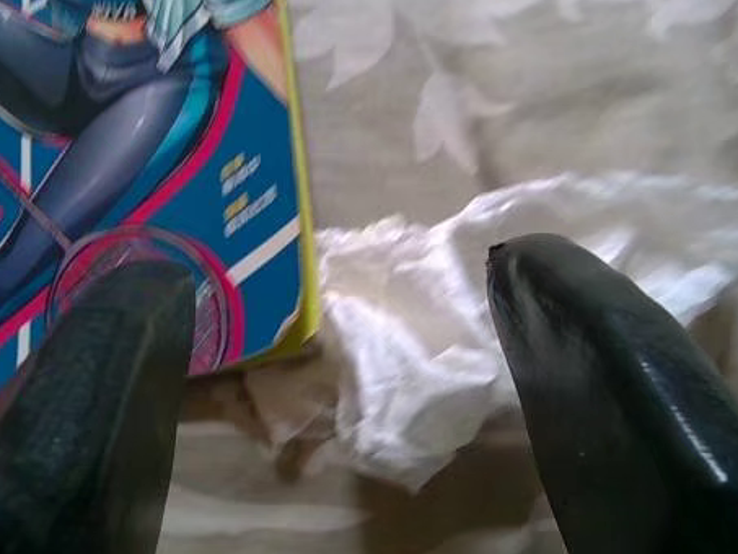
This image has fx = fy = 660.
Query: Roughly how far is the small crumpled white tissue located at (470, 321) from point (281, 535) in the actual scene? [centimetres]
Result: 6.2
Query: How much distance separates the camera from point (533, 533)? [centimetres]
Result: 13.6
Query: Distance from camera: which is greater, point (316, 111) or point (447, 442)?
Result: point (316, 111)
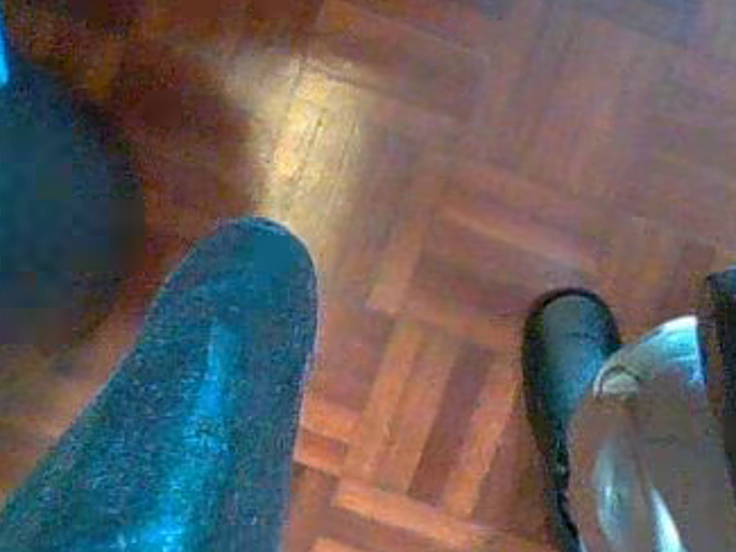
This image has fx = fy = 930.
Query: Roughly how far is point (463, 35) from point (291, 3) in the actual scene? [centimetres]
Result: 12.1
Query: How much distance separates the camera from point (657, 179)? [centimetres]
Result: 62.4
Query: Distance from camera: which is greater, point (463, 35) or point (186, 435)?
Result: point (463, 35)
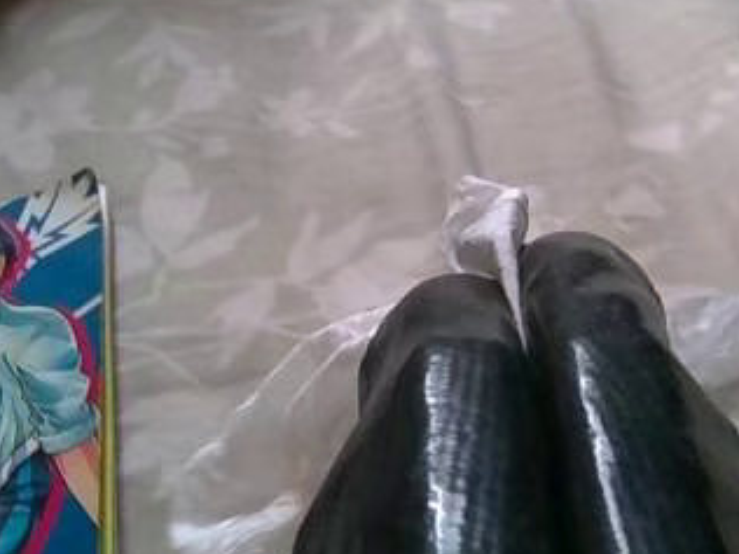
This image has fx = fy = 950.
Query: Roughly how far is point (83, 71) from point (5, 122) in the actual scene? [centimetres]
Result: 3.9
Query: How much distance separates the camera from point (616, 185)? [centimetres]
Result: 34.4
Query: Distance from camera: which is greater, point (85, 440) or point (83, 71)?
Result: point (83, 71)
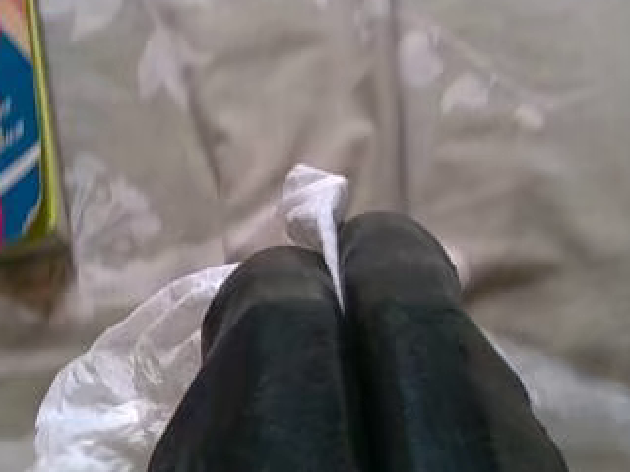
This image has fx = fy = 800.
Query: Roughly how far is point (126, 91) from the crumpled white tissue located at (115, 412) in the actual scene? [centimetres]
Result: 17.2
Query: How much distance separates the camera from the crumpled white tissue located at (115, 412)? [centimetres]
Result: 11.8
